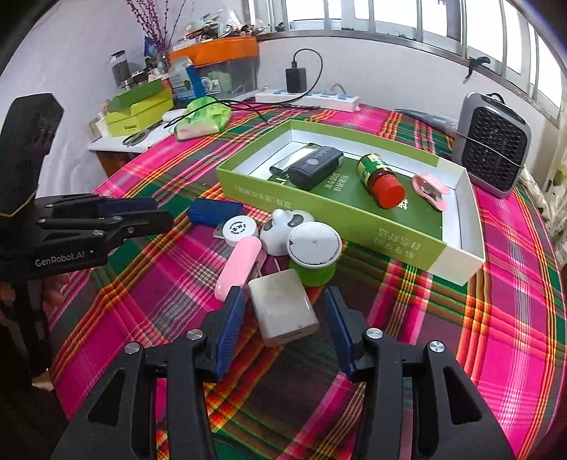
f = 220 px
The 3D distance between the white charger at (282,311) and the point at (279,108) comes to 45.8 centimeters.
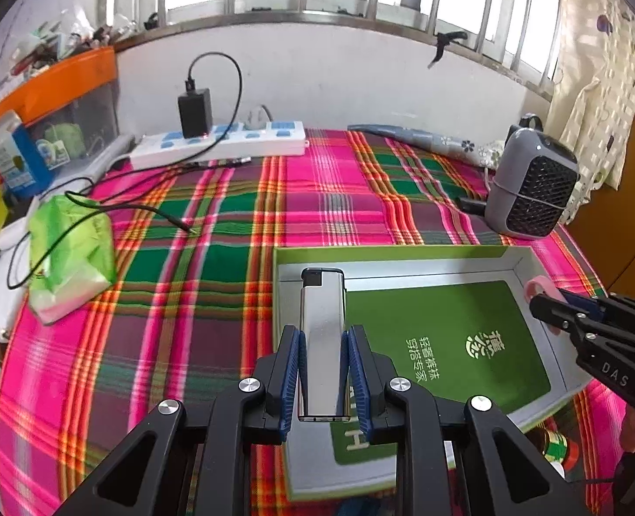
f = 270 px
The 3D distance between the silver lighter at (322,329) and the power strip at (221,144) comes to 29.1 centimeters.
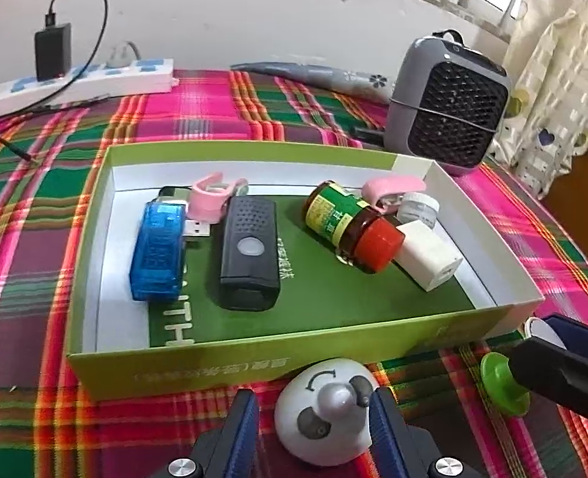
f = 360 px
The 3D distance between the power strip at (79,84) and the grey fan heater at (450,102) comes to 37.8 centimeters.
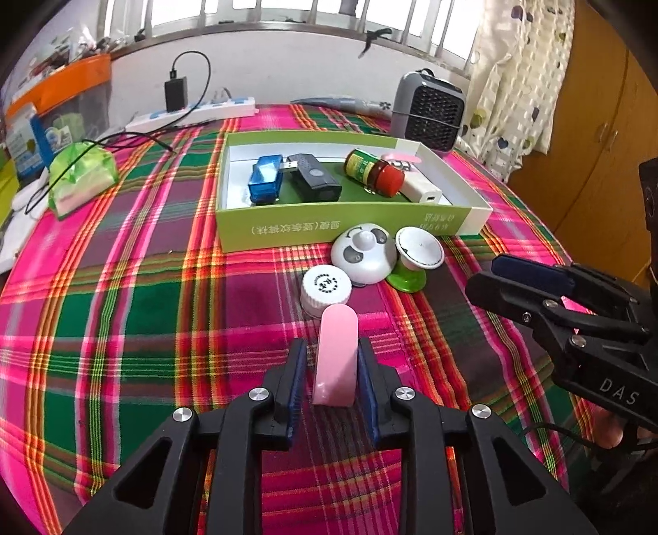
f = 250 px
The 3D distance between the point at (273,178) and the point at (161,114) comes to 37.4 centimeters.
